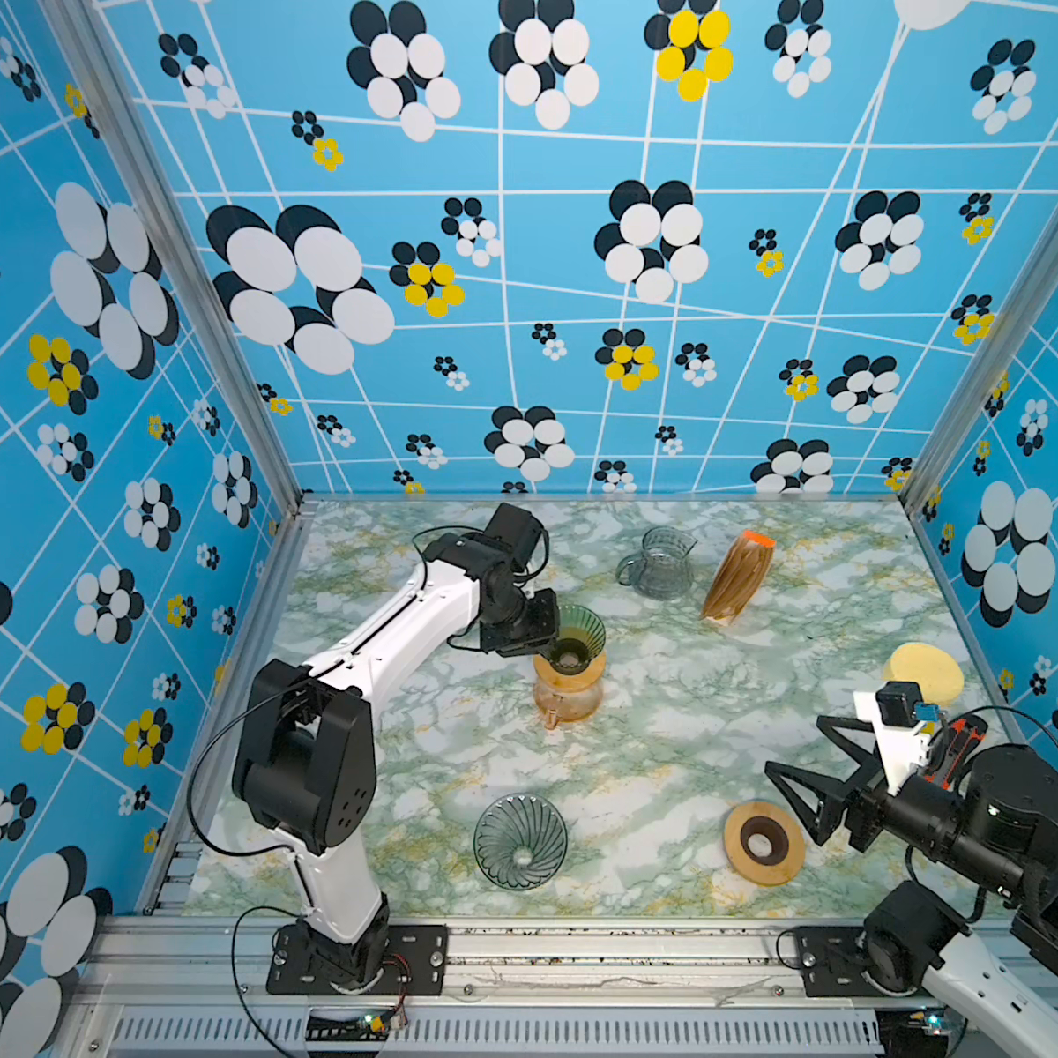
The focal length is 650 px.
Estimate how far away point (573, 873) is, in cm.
81.7
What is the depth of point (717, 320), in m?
0.999
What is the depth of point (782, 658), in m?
1.009
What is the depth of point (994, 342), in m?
0.989
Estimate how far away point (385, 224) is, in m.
0.893
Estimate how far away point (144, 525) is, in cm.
85.1
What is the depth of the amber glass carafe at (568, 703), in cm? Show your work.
Physical size ≈ 9.8 cm
Edge pixels: (535, 703), (601, 703)
Apparent size = 601 − 535 = 66 px
Distance = focal length × physical size ÷ apparent size = 650 × 9.8 ÷ 66 = 96.5 cm
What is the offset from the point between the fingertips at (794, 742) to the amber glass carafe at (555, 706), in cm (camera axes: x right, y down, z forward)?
-24.3, 3.5, 30.5
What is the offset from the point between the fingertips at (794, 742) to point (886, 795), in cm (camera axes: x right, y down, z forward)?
4.8, 2.1, -8.8
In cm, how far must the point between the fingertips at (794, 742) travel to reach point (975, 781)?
18.8
